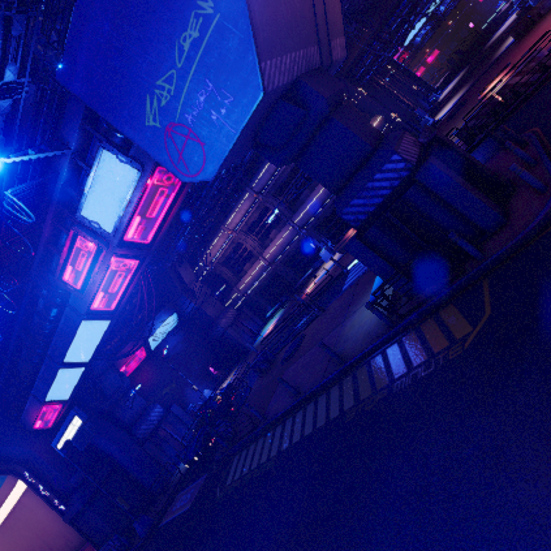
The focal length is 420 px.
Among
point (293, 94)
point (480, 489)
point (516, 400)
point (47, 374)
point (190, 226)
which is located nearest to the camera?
point (480, 489)

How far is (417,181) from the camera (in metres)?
12.7

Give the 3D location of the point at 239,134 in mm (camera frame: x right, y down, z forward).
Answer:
(-1029, -3940, 11160)

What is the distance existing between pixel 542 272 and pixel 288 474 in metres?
9.29

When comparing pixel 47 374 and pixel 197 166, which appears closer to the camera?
pixel 197 166

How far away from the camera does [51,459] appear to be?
28.3 metres

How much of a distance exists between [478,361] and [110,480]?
27.9 meters

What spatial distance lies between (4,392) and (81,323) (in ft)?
39.4

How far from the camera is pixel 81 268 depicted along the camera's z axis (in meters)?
16.7

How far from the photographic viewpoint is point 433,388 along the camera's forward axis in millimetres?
10280

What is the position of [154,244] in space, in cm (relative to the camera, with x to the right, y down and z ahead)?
(-488, -131, 1628)

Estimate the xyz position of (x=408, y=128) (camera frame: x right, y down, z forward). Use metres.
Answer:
(11.68, -13.23, 36.92)

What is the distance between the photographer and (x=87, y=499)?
1089 inches

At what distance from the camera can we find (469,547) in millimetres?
6789

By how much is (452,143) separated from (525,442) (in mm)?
10902

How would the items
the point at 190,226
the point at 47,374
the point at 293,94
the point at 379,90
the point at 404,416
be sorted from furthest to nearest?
the point at 379,90 > the point at 190,226 > the point at 47,374 > the point at 293,94 > the point at 404,416

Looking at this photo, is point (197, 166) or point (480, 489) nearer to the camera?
point (480, 489)

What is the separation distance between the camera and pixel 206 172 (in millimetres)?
12172

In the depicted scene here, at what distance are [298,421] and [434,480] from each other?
27.7 feet

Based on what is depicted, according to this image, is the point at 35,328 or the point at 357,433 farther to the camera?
the point at 35,328

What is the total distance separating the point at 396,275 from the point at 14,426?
1100 inches

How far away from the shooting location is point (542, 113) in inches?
645

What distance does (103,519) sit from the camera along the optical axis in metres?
27.8
